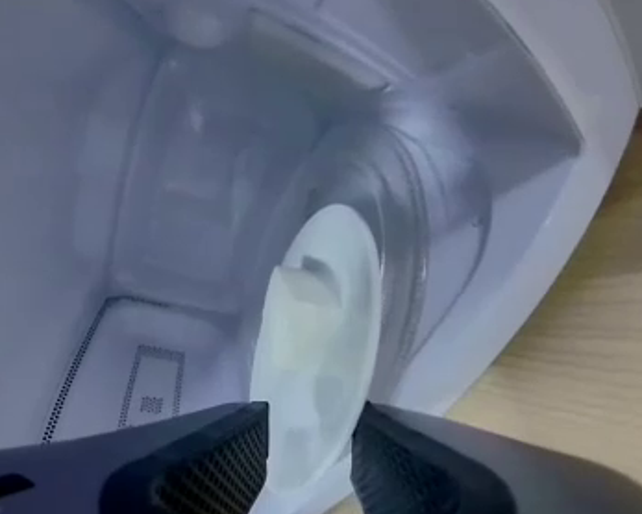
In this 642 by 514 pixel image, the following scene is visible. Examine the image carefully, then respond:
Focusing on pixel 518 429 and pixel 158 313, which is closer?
pixel 518 429

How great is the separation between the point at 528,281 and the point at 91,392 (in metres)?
0.318

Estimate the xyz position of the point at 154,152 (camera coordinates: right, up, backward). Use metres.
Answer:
(-0.153, 0.098, -0.227)

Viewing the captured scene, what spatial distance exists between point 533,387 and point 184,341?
322 millimetres

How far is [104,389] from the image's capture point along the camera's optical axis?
20.0cm

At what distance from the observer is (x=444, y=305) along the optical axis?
10.4cm

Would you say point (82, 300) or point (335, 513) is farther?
point (82, 300)

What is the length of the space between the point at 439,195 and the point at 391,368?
0.264 feet

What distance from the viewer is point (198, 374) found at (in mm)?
273

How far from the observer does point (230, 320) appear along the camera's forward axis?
1.107ft

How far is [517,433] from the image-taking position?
10.0 cm

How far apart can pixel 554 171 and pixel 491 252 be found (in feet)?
0.118

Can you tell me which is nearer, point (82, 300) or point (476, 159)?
point (476, 159)

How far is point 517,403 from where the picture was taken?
10.6 cm

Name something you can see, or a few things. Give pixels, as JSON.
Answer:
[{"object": "glass turntable", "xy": [430, 226]}, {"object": "white plate", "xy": [319, 330]}]

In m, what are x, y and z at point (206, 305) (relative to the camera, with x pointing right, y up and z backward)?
(-0.142, -0.061, -0.327)

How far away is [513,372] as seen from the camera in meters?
0.113

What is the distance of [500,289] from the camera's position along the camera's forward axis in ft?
0.301
